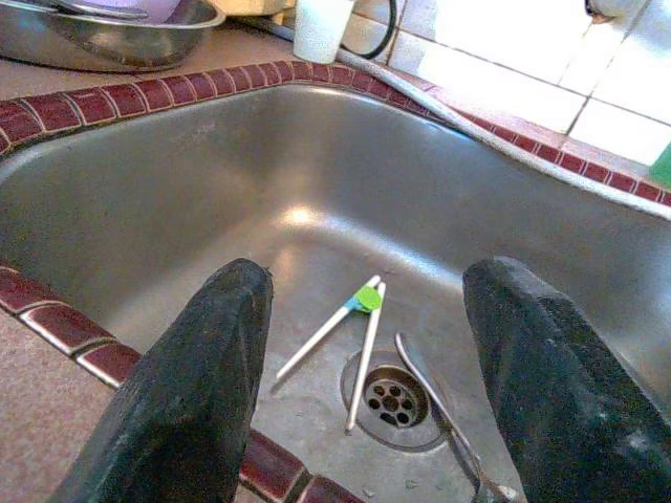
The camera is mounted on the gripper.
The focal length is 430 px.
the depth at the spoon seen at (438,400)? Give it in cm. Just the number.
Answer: 31.6
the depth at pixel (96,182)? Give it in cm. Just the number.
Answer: 22.0
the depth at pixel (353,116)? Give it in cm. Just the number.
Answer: 37.9
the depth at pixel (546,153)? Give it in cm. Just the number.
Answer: 34.8
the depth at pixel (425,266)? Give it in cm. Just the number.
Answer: 41.3
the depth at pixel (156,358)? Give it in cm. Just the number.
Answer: 6.6
